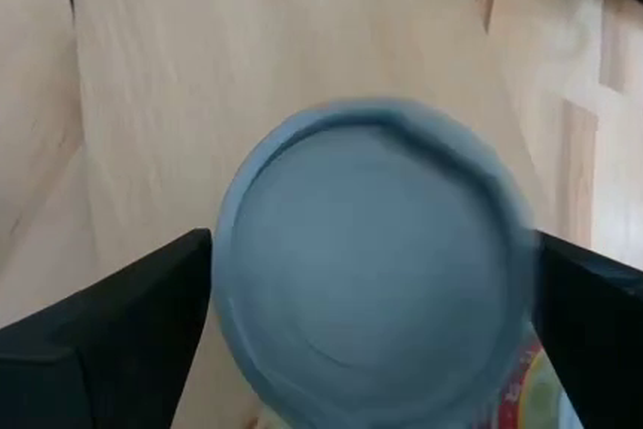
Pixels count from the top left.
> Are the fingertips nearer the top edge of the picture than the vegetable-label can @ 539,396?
yes
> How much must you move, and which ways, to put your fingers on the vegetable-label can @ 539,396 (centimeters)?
right by 5.3 centimetres; down by 5.8 centimetres; forward by 1.1 centimetres
